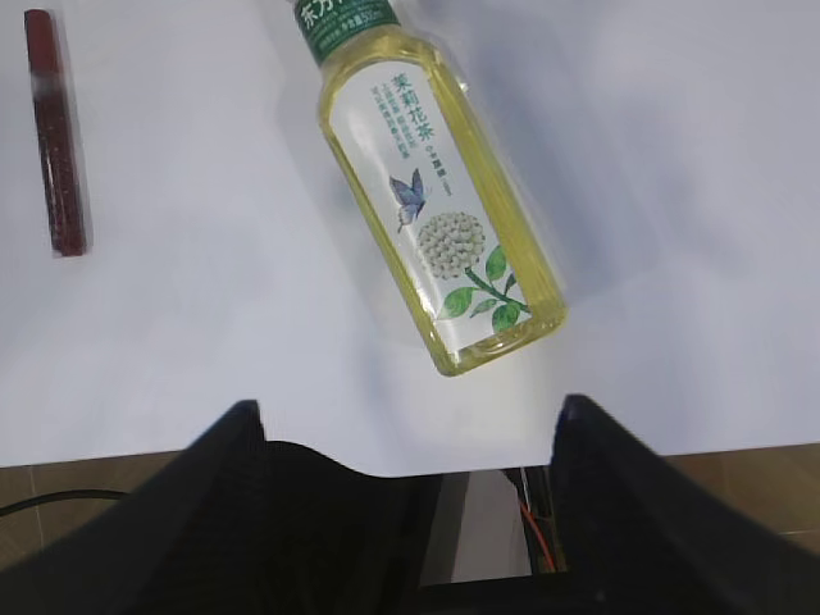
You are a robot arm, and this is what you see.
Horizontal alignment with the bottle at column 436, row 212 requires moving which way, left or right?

right

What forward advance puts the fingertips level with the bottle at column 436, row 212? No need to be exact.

134 mm

